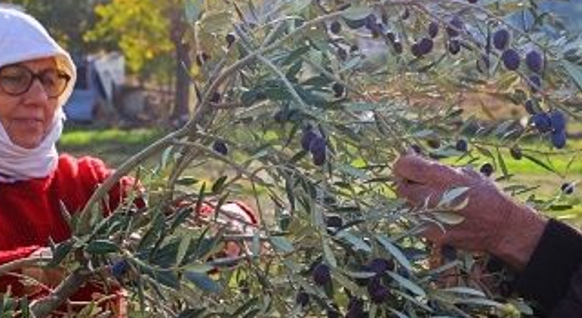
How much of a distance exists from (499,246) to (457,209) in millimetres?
216

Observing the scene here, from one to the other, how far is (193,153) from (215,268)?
166mm

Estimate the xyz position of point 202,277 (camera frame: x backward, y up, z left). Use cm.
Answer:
(-139, -13, 10)

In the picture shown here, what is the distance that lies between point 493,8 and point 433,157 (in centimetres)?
23

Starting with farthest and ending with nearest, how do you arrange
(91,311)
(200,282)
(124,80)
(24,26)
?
(124,80)
(24,26)
(91,311)
(200,282)

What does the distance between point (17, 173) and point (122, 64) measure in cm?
3441

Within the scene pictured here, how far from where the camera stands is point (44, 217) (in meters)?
2.46

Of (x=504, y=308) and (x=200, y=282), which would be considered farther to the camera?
(x=504, y=308)

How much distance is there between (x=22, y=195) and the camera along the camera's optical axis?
2.46m

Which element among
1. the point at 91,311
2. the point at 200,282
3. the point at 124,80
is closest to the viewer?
the point at 200,282

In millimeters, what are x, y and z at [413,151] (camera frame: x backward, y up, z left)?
(-1690, 10, -166)

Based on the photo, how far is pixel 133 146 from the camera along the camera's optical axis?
206cm

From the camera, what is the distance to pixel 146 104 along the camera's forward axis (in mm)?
29682

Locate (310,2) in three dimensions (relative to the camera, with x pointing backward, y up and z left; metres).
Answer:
(-1.68, 0.21, -0.03)

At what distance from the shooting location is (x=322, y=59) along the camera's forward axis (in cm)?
160

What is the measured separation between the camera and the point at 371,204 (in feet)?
5.12

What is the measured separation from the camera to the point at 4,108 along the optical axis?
251cm

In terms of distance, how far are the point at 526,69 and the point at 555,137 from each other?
10 cm

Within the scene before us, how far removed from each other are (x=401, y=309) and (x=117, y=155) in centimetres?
94

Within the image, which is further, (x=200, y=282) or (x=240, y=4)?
(x=240, y=4)

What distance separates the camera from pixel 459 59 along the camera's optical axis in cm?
189

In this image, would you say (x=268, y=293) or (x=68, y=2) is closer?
(x=268, y=293)

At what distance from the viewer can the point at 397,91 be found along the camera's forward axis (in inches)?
72.8
